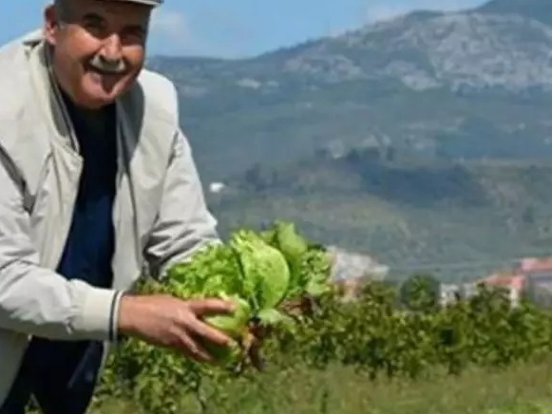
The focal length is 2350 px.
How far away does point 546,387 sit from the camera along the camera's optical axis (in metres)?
24.9

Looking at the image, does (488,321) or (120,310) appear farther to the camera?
(488,321)

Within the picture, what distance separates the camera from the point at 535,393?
2394 centimetres

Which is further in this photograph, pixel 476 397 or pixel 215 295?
pixel 476 397

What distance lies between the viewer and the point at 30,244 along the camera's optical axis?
5.15m

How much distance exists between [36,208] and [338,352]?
21.4 meters

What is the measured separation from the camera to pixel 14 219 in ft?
16.7

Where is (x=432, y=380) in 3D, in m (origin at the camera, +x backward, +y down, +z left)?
(-26.40, 1.95, -1.77)

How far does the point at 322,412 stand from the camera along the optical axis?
18977mm

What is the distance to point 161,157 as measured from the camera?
5.55 meters

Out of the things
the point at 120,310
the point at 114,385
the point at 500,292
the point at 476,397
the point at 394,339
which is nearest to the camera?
the point at 120,310

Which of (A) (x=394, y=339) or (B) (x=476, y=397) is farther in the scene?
(A) (x=394, y=339)

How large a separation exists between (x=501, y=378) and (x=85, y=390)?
67.1ft

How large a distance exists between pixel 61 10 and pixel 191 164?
682mm

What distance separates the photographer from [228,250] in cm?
546

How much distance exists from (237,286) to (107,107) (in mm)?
507

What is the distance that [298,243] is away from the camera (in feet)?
18.4

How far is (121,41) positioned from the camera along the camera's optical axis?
17.0 ft

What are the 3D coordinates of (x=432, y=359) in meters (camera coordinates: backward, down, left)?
(-28.82, 1.88, -1.93)

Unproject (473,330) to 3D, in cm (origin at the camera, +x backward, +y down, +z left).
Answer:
(-3113, 165, -263)

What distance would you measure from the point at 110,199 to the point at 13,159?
40 cm

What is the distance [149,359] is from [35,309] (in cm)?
1069

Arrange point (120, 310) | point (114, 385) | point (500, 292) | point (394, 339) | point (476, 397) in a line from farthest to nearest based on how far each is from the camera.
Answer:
1. point (500, 292)
2. point (394, 339)
3. point (476, 397)
4. point (114, 385)
5. point (120, 310)
